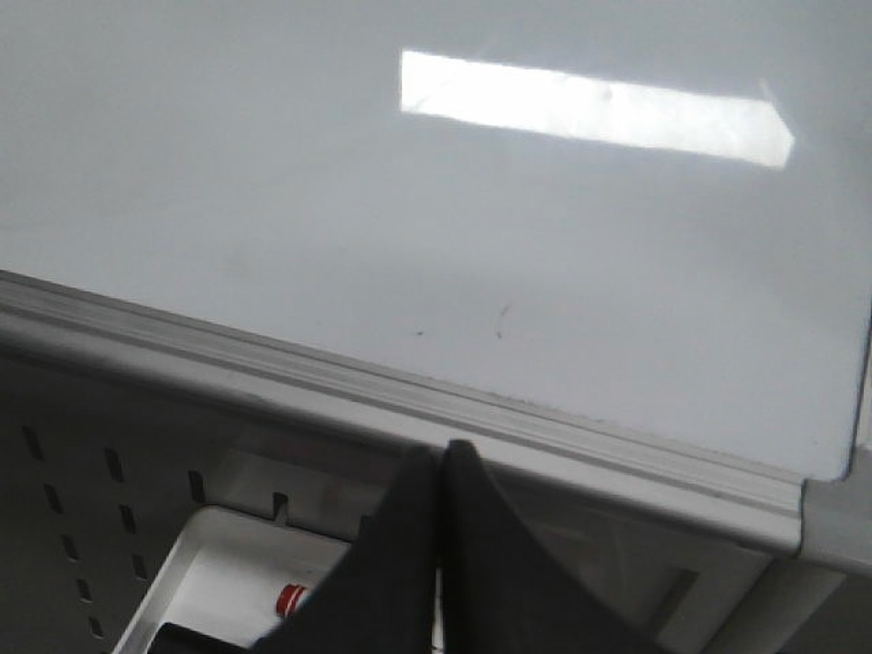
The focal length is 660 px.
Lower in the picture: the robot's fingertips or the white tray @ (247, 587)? the white tray @ (247, 587)
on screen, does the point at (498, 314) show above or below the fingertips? above
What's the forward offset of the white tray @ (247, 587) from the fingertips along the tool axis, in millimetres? 143 mm
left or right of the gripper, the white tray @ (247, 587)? left
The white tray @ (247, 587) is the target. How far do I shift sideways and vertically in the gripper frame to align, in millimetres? left by 86 mm / down by 152 mm
